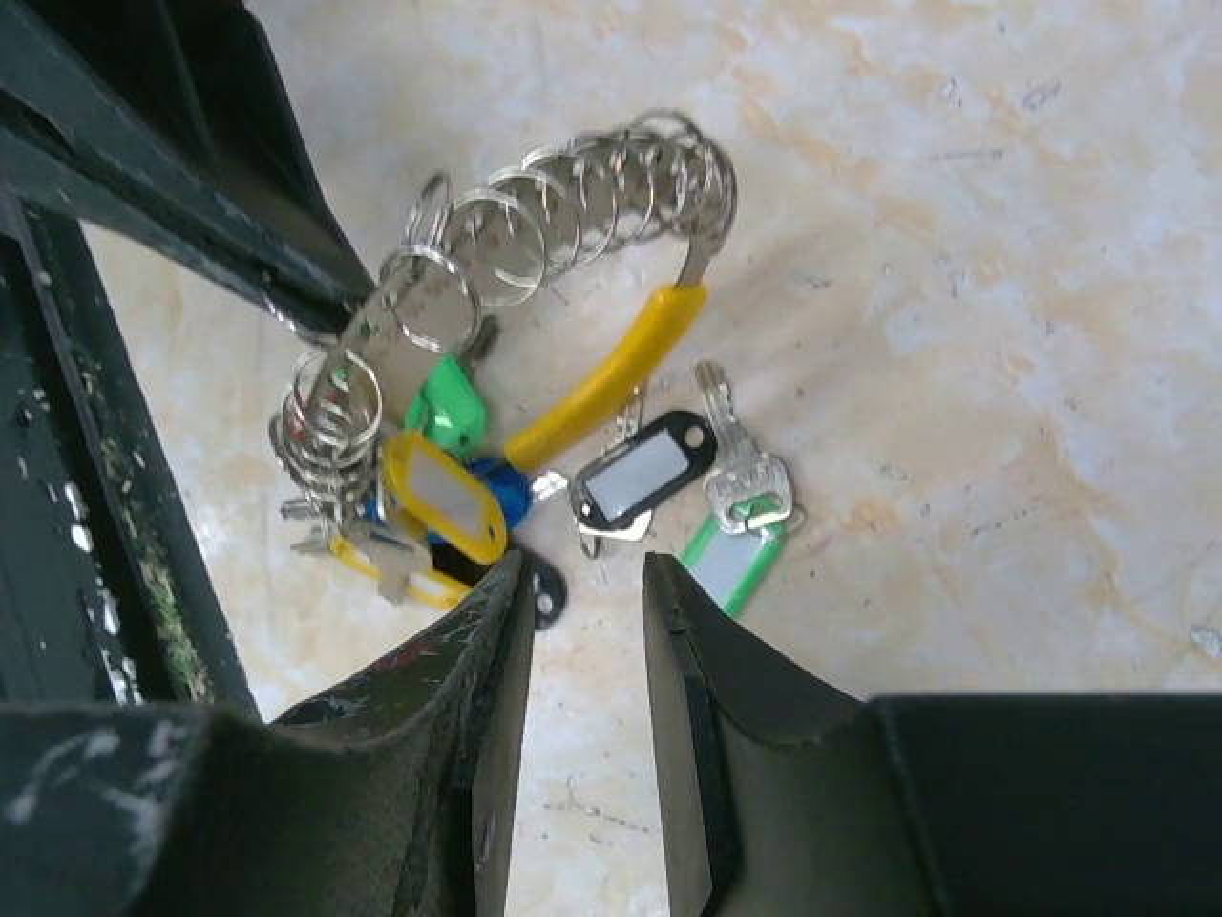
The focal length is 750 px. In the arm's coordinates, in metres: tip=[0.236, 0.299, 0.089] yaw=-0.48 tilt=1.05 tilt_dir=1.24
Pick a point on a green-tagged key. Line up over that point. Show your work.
Green-tagged key: pixel (728, 564)
Spot straight below the gripper: (659, 572)
Offset right in the image ≈ 0.020 m
Offset up in the image ≈ 0.003 m
Image right, in the arm's axes = (cos(yaw), sin(yaw)) = (cos(-0.48), sin(-0.48)) = (0.887, -0.462)
Image up, in the arm's axes = (-sin(yaw), cos(yaw)) = (0.462, 0.887)
Move = offset right · image right + offset up · image up = 0.020 · (0.887, -0.462) + 0.003 · (0.462, 0.887) = (0.019, -0.007) m
New position = tip + move = (0.236, 0.299) + (0.019, -0.007) = (0.255, 0.292) m
Distance to move = √(0.019² + (-0.007)²) = 0.02025 m
Lined up to begin with (within 0.02 m)? 0.02025 ≥ 0.02, so no
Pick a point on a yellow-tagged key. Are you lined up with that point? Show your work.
Yellow-tagged key: pixel (430, 486)
Spot straight below the gripper: (659, 572)
Offset right in the image ≈ -0.044 m
Offset up in the image ≈ 0.019 m
Image right, in the arm's axes = (cos(yaw), sin(yaw)) = (cos(-0.48), sin(-0.48)) = (0.887, -0.462)
Image up, in the arm's axes = (-sin(yaw), cos(yaw)) = (0.462, 0.887)
Move = offset right · image right + offset up · image up = -0.044 · (0.887, -0.462) + 0.019 · (0.462, 0.887) = (-0.030, 0.037) m
New position = tip + move = (0.236, 0.299) + (-0.030, 0.037) = (0.206, 0.336) m
Distance to move = √((-0.030)² + 0.037²) = 0.048 m
Lined up (within 0.02 m)? 0.048 ≥ 0.02, so no
